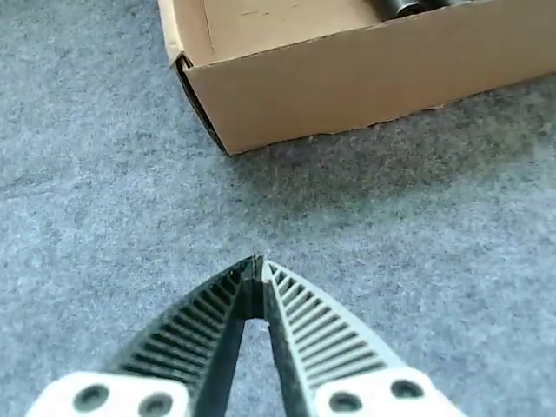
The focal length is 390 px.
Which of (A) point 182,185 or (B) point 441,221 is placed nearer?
(B) point 441,221

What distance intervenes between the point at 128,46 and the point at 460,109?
0.557 feet

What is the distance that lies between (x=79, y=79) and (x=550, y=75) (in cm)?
22.5

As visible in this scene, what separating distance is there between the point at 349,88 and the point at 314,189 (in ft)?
0.141

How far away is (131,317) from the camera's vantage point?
0.158 metres

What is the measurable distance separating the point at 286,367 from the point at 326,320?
0.051 feet

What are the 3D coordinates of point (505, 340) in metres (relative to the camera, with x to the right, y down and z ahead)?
(0.078, 0.046, 0.135)

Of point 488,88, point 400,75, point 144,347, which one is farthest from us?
point 488,88

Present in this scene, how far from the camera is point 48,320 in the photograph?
0.163 meters

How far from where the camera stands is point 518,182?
15.3cm

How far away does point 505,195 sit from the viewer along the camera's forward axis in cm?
15.2

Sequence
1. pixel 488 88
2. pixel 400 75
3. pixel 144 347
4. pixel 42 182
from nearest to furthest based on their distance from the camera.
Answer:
pixel 144 347
pixel 400 75
pixel 488 88
pixel 42 182

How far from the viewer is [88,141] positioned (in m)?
0.193

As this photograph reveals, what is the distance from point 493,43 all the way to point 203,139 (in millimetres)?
123

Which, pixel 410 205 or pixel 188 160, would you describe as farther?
pixel 188 160

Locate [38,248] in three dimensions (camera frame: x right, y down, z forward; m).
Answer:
(-0.107, 0.018, 0.176)

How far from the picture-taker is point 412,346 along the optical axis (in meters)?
0.139

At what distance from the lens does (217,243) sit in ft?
0.538

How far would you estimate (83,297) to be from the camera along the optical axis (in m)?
0.165

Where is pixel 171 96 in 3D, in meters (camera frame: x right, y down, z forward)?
(-0.053, -0.055, 0.195)

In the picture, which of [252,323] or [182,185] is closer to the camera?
[252,323]

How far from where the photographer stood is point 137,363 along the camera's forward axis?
8.4 centimetres

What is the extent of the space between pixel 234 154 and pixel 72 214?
79 mm
